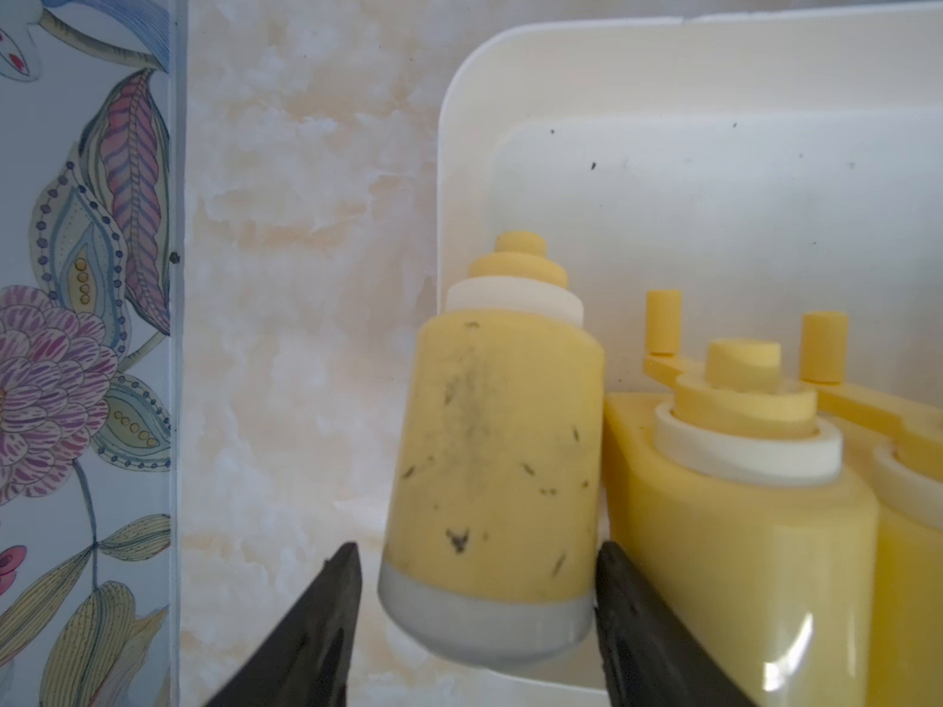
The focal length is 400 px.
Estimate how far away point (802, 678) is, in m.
0.071
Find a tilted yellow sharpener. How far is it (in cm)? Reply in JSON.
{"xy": [497, 450], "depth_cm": 8.2}
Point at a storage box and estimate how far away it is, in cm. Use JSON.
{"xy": [721, 175], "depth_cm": 14.2}
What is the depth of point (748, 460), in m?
0.076
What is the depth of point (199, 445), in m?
0.192
